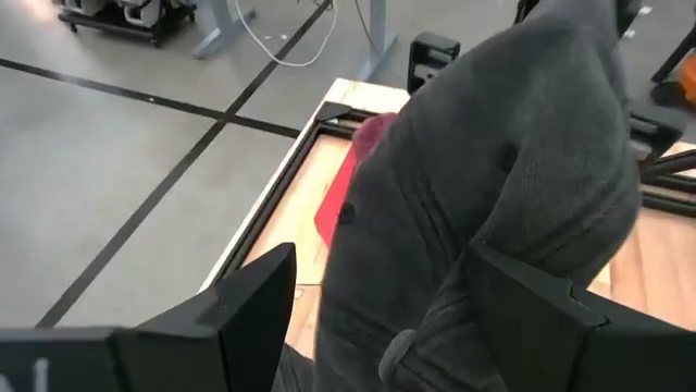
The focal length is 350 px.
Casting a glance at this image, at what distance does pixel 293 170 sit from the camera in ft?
2.145

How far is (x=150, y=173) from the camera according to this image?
1.860m

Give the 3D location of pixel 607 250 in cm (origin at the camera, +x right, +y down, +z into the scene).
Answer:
(7.4, 1.5, 10.1)

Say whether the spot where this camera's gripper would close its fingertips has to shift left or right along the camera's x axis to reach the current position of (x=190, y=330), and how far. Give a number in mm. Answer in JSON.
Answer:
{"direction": "left", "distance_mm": 36}

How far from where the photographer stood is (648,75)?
217.2 cm

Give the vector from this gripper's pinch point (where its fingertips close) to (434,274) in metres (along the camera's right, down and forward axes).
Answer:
(0.017, 0.005, 0.005)

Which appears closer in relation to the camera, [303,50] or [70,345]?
[70,345]

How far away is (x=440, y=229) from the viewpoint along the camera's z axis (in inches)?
4.41

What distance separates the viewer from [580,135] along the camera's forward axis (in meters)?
0.098

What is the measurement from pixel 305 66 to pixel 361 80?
460mm

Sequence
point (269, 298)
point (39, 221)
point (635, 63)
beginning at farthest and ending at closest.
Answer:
1. point (635, 63)
2. point (39, 221)
3. point (269, 298)

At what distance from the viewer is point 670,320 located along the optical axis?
0.473 meters

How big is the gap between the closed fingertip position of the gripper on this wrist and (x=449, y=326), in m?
0.027

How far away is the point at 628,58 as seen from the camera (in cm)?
229.6

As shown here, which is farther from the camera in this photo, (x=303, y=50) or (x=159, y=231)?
(x=303, y=50)

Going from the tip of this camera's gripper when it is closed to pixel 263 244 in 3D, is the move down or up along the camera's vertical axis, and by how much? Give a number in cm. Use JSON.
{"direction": "down", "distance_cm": 5.4}

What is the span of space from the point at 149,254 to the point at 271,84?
4.283ft

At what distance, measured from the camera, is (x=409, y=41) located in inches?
98.48

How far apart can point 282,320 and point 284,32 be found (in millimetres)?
2952

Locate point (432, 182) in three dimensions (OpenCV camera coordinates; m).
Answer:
(0.026, -0.005, 0.113)

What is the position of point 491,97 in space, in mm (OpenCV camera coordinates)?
(43, -31, 107)

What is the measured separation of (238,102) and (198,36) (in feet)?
3.153

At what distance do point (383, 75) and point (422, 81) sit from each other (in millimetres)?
2096

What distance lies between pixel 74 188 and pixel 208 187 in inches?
27.78

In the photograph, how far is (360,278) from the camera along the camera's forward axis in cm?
12.2

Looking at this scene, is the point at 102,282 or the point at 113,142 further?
the point at 113,142

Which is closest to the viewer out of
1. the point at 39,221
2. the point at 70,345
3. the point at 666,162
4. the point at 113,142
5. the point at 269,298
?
the point at 70,345
